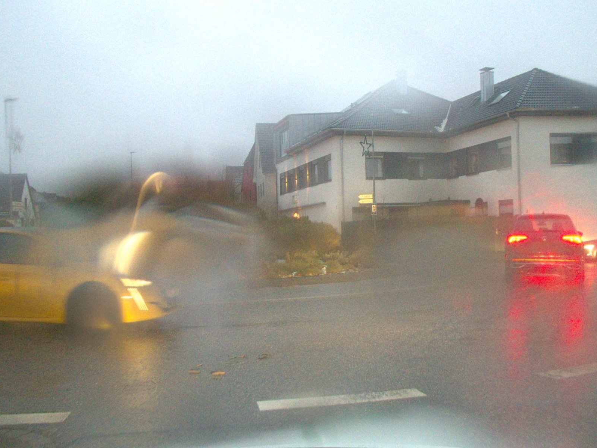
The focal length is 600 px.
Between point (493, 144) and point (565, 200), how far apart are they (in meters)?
5.28

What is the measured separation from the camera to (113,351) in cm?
817

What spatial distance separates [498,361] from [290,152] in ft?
133

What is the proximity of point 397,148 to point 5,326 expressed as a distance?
3328 cm

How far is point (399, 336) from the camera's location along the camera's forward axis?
25.9 ft

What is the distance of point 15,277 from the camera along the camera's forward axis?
837 centimetres

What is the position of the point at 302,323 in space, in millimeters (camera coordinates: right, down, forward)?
(59, 1413, 8995)

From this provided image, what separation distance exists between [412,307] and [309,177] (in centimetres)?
3384

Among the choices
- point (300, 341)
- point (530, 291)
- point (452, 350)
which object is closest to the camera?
point (452, 350)

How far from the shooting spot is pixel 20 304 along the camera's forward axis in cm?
827

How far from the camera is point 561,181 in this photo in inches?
1292

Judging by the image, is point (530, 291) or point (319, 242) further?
point (319, 242)

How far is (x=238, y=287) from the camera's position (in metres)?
13.2

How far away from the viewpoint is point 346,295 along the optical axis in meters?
11.8

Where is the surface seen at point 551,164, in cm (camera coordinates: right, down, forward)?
(1401, -312, 3280)

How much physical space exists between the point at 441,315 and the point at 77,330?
5365mm

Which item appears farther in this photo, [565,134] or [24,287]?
[565,134]

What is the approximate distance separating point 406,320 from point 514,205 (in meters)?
26.9

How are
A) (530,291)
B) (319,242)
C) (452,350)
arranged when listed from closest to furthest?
(452,350)
(530,291)
(319,242)

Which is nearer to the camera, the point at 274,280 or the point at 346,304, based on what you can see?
the point at 346,304

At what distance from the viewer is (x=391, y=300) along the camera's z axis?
11203 mm

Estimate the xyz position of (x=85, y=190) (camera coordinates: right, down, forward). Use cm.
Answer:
(-546, -82, 1569)

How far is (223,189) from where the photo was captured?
6347 cm
